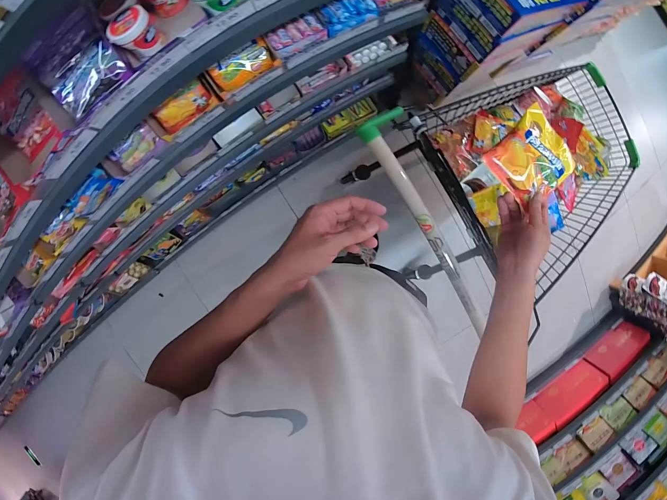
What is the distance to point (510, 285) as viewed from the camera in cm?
38.6

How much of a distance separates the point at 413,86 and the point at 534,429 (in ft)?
4.986

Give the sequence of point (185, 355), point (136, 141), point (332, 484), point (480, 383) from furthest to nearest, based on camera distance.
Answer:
1. point (136, 141)
2. point (480, 383)
3. point (185, 355)
4. point (332, 484)

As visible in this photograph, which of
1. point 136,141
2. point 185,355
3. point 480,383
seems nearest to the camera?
point 185,355

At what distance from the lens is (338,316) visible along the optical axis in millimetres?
325

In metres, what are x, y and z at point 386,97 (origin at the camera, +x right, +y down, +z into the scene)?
(0.219, -0.624, 1.218)

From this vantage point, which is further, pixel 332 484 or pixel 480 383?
pixel 480 383

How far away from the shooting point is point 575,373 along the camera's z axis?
1207mm

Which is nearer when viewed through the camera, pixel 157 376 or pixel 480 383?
pixel 157 376

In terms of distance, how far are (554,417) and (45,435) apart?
133.40 inches

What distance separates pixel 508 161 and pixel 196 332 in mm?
460

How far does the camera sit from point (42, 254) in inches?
20.62

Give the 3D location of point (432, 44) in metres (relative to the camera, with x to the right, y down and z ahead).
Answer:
(0.309, -0.650, 0.842)

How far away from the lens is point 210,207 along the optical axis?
119.4cm

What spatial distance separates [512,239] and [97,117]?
1.905 feet

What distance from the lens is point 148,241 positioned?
39.49 inches

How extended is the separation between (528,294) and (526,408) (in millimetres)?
1286

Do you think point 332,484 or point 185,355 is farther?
point 185,355

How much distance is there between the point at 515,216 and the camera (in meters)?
0.428

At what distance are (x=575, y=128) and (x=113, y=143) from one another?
1.082 meters

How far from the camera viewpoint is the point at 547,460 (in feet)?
3.098

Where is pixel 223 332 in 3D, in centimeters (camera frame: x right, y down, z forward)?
(-11.9, 8.8, 33.2)

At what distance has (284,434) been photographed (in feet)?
0.632
